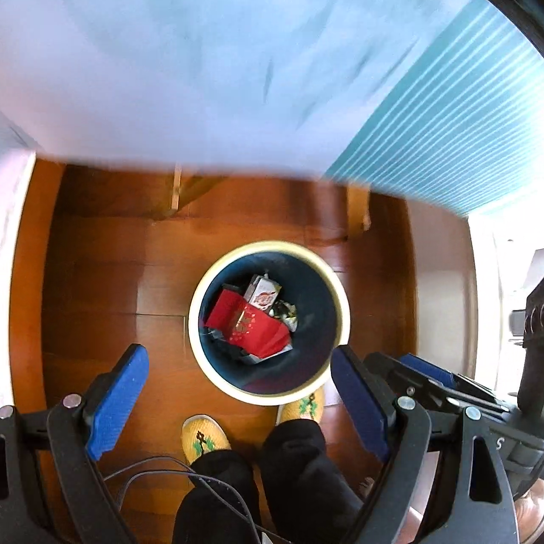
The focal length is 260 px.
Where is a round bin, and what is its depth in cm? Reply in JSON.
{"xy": [281, 380], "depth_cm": 42.8}
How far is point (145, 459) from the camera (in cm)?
52.8
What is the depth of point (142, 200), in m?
0.615
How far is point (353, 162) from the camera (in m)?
0.088
